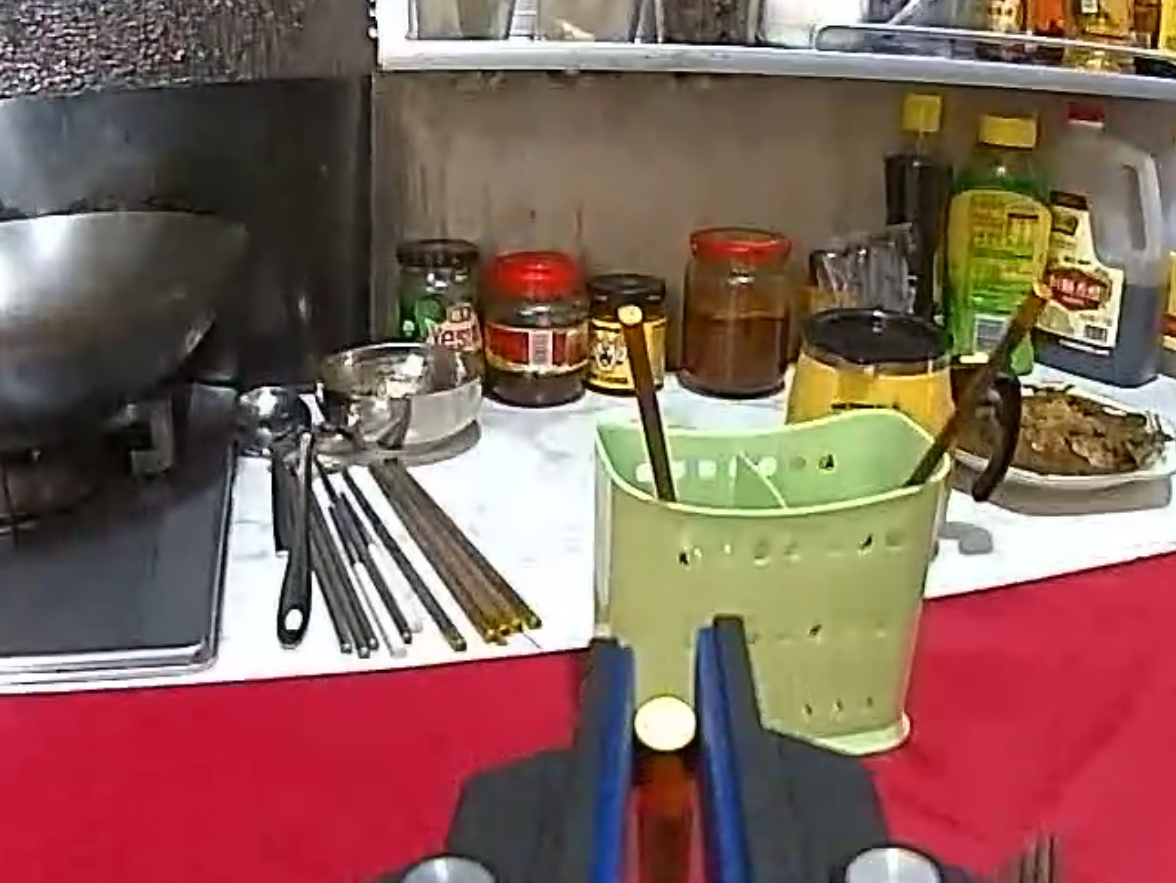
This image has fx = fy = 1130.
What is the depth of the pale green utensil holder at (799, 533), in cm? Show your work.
True size ≈ 13.5 cm
Edges: (596, 574), (924, 582)
Apparent size = sqrt((924 - 596)^2 + (582 - 574)^2) = 328 px
Distance from the camera = focal length * true size / apparent size = 1130 * 13.5 / 328 = 46.5 cm
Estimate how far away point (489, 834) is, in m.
0.087
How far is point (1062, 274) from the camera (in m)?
1.000
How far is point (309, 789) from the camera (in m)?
0.430
